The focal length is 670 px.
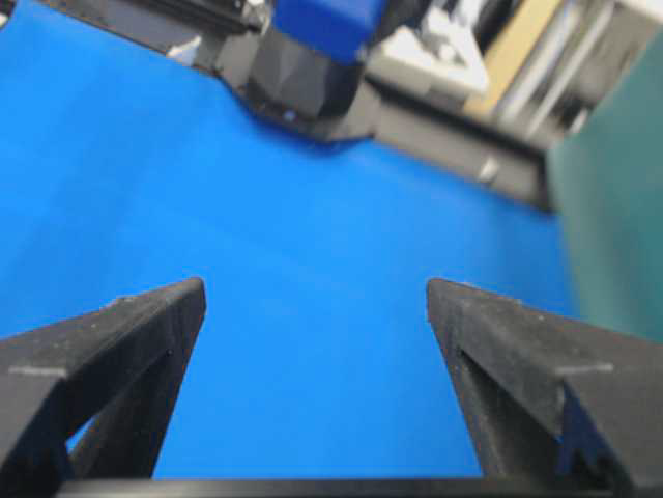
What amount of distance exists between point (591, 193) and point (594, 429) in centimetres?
80.6

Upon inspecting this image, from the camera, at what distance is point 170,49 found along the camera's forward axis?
79.0 cm

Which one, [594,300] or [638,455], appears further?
[594,300]

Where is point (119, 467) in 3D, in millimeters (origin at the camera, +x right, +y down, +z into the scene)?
(-36, 36, 116)

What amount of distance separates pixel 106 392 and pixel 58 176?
512 mm

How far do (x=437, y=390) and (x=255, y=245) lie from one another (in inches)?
8.08

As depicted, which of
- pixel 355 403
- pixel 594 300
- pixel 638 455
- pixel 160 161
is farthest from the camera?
pixel 594 300

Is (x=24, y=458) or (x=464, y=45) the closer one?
(x=24, y=458)

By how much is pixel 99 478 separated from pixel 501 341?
71 millimetres

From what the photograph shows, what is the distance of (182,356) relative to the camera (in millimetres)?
139

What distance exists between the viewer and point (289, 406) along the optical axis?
504mm

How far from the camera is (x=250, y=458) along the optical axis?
0.462 metres

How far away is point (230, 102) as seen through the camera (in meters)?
0.744

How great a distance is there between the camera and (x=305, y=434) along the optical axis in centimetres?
49.4

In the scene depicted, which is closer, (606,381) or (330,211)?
(606,381)

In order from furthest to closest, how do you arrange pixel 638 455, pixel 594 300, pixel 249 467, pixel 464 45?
pixel 464 45
pixel 594 300
pixel 249 467
pixel 638 455

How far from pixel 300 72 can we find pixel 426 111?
24.4 cm

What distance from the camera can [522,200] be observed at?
0.856m

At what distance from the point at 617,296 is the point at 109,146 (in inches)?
20.68

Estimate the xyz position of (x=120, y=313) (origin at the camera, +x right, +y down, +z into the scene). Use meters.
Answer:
(-0.037, 0.010, 0.119)

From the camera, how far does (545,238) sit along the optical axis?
81.0cm

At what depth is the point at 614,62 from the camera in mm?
2996

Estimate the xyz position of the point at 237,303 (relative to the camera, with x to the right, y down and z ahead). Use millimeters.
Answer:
(-74, 38, 552)
